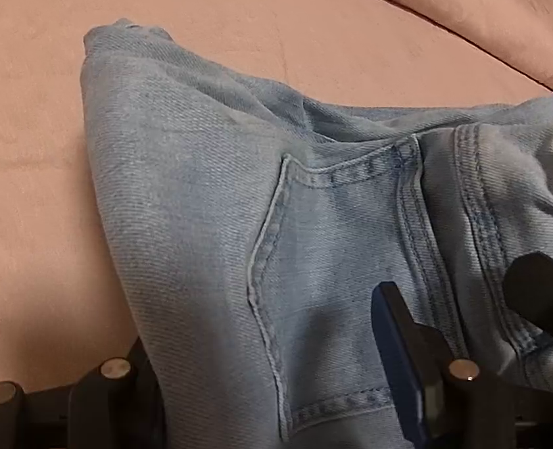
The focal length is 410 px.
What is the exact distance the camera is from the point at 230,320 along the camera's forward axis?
0.362ft

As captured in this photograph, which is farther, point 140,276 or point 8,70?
point 8,70

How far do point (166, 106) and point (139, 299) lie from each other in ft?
0.210

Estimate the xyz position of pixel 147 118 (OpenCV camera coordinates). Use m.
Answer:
(-0.041, -0.033, 0.121)

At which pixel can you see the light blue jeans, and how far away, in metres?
(271, 234), 0.134 metres

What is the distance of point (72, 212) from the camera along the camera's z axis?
0.575 feet

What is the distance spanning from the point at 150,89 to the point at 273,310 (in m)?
0.083

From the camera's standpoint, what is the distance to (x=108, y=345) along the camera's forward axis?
156mm

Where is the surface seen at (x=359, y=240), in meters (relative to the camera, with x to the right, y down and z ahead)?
(0.032, 0.006, 0.153)

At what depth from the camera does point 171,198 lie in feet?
0.377

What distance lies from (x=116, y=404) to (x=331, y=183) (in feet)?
0.373

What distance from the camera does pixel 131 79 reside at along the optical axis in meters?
0.125

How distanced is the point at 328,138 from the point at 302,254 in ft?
0.174

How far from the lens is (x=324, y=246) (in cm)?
14.9

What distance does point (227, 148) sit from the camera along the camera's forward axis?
134 millimetres

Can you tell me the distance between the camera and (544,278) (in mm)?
121
